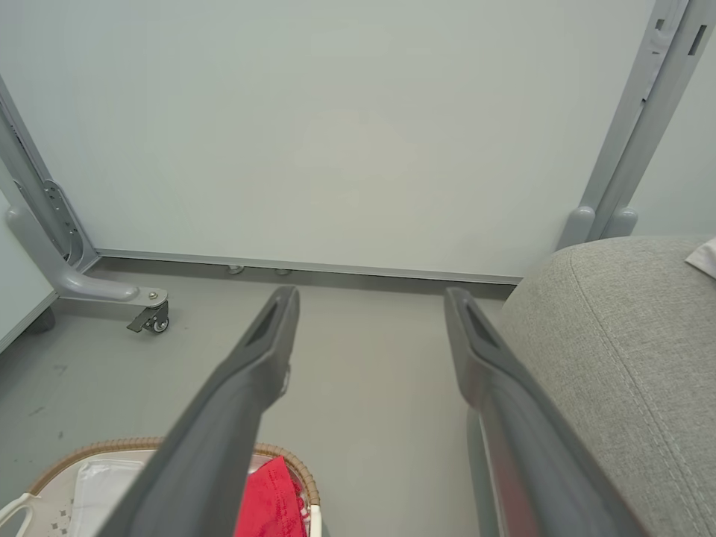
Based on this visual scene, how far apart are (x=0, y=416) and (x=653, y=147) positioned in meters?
1.097

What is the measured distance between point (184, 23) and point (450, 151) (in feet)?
1.372

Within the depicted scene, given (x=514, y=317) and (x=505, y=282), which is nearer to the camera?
(x=514, y=317)

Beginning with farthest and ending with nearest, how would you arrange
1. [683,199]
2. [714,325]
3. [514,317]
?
1. [683,199]
2. [514,317]
3. [714,325]

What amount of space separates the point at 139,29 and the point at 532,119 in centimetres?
57.2

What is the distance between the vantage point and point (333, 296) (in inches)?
30.30

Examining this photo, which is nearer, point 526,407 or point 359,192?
point 526,407

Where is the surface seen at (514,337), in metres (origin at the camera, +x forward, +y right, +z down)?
(0.358, 0.154, 0.068)

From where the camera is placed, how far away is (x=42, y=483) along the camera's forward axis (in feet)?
1.151

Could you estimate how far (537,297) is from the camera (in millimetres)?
349

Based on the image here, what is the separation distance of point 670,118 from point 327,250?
0.570 m

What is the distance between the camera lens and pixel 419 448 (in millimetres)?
523

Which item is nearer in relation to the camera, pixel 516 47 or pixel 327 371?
pixel 516 47

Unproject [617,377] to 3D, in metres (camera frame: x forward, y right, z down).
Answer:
(0.246, 0.177, 0.074)

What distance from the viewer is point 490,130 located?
1.763 feet

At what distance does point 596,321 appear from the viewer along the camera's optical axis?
11.09 inches

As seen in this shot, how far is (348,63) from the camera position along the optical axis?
503 millimetres

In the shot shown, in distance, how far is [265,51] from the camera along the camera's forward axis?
50.5cm

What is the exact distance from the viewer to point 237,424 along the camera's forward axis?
0.070 meters

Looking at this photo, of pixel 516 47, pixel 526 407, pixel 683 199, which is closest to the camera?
pixel 526 407

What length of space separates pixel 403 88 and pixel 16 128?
26.09 inches

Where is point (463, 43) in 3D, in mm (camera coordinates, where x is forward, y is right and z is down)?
(472, 138, -295)

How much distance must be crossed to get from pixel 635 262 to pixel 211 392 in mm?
357
